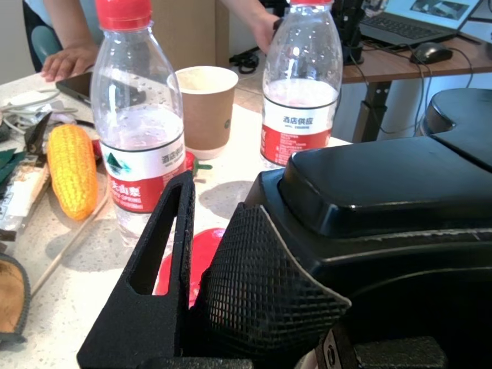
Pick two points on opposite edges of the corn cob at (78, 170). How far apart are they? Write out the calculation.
Physical size ~ 4.7 cm
Opposite edges: (50, 175), (96, 168)
Size in the image = sqrt((96 - 50)**2 + (175 - 168)**2) = 47 px
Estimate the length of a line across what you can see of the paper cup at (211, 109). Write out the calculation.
Physical size ~ 10.3 cm
Opposite edges: (206, 66), (216, 148)
Size in the image = sqrt((216 - 206)**2 + (148 - 66)**2) = 83 px
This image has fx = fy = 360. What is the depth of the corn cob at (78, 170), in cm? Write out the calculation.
Depth = focal length * physical size / size in the image = 360 * 4.7 / 47 = 36.0 cm
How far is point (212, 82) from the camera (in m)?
0.428
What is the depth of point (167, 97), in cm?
23.7
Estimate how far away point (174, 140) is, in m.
0.255
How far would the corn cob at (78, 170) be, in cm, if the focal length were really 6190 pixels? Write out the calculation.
Depth = focal length * physical size / size in the image = 6190 * 4.7 / 47 = 619.0 cm
